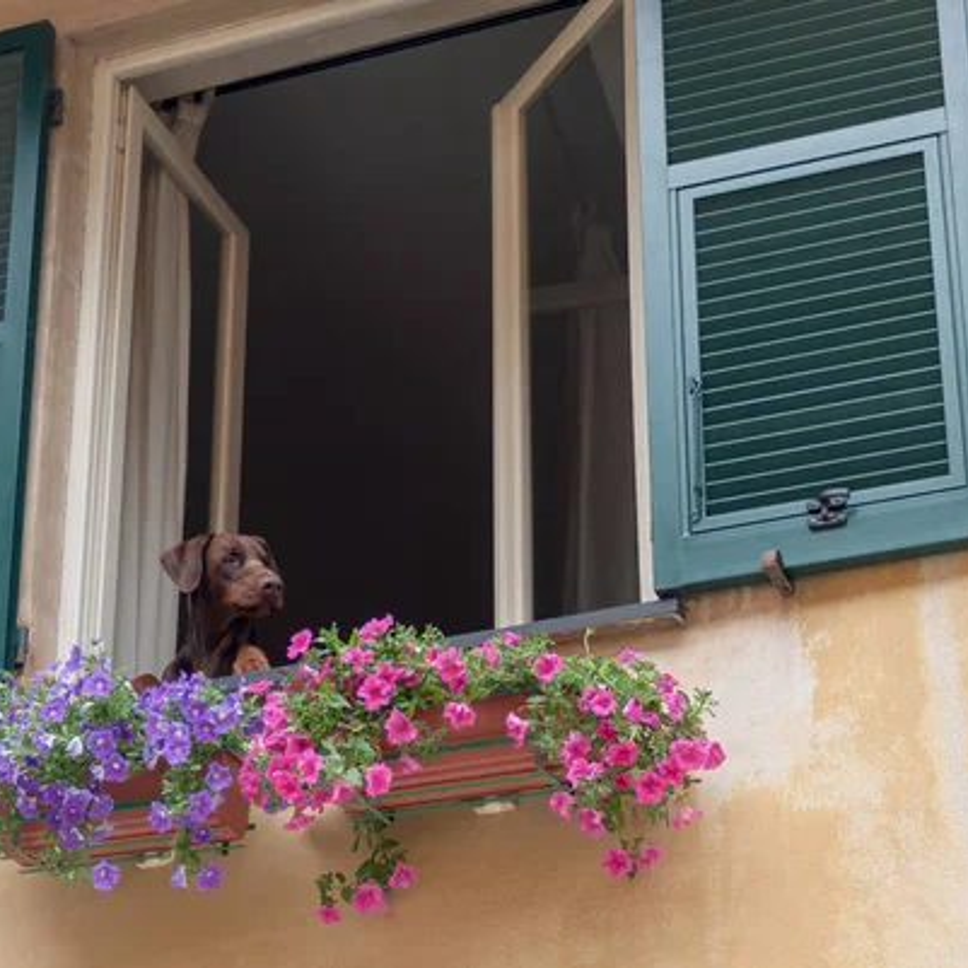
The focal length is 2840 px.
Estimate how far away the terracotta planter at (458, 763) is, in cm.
506.2
